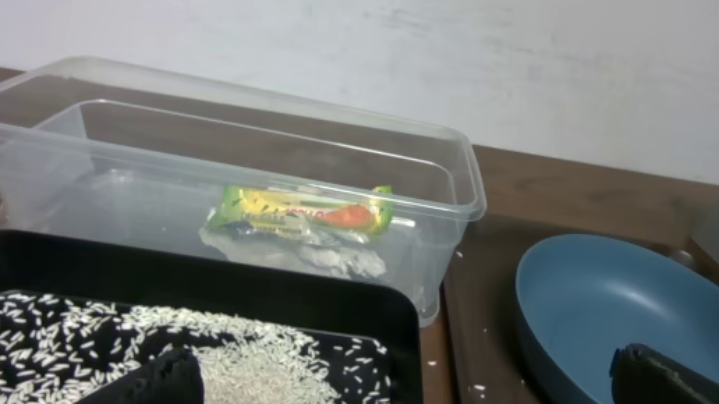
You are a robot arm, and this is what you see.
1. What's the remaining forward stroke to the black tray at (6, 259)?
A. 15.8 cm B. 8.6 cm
A
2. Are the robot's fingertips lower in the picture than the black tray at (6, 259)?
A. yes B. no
A
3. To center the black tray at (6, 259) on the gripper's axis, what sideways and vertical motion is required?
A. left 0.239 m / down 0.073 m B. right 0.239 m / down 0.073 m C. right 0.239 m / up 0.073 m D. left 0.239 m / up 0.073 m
A
